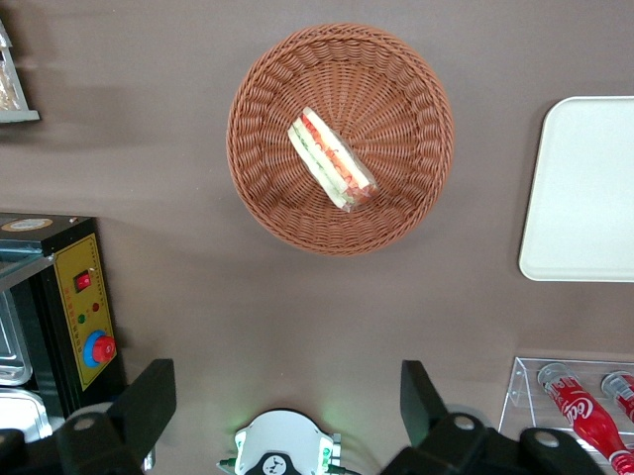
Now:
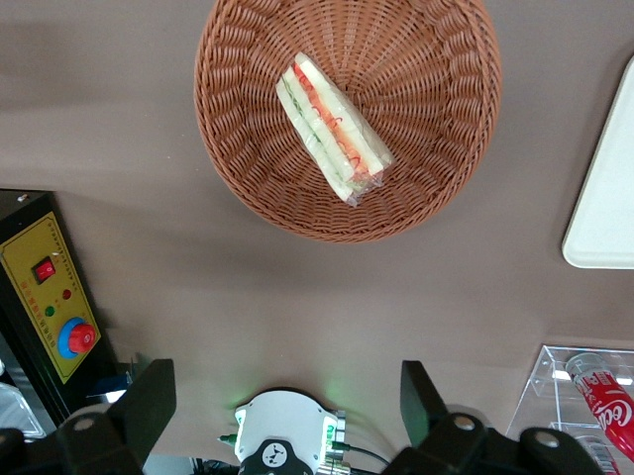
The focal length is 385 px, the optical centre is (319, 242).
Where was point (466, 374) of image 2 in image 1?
[450, 390]
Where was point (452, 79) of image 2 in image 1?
[419, 128]
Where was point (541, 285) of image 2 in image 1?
[506, 299]
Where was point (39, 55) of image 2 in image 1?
[106, 110]
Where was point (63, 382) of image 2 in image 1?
[83, 389]
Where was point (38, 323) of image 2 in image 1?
[71, 327]
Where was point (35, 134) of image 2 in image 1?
[91, 169]
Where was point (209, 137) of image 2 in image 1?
[235, 167]
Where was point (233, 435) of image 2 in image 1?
[232, 459]
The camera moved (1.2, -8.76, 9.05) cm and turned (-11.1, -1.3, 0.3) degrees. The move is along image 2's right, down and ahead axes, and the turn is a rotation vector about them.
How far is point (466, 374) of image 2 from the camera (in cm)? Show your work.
Match in image 1: (450, 390)
Lens distortion: small
With the camera's turn undone = (450, 390) rotated by (11.1, 1.3, -0.3) degrees = (453, 310)
Disparity in y = 310 − 374 = -64 px
Pixels from centre = 310 − 242 = 68 px
Depth = (focal length × move down − pixels from centre × move ahead) ÷ disparity = (385 × (-8.76) − 68 × 9.05) ÷ (-64) = (-3372.6 − 615.4) ÷ (-64) = -3988 ÷ (-64) = 62.3 cm
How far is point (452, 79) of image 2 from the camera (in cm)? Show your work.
Match in image 1: (419, 128)
Lens distortion: small
With the camera's turn undone = (419, 128) rotated by (11.1, 1.3, -0.3) degrees = (436, 39)
Disparity in y = 39 − 79 = -40 px
Pixels from centre = 39 − 242 = -203 px
Depth = (focal length × move down − pixels from centre × move ahead) ÷ disparity = (385 × (-8.76) − (-203) × 9.05) ÷ (-40) = (-3372.6 − (-1837.15)) ÷ (-40) = -1535.45 ÷ (-40) = 38.4 cm
